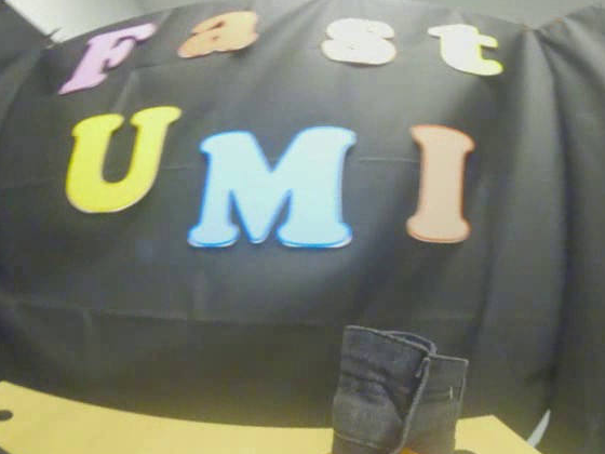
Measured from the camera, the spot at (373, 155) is 0.76 meters away.
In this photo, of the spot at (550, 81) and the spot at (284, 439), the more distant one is the spot at (550, 81).
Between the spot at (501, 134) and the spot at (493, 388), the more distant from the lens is the spot at (501, 134).
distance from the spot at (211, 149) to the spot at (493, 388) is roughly 0.94 meters
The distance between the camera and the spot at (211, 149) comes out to 0.78 meters.
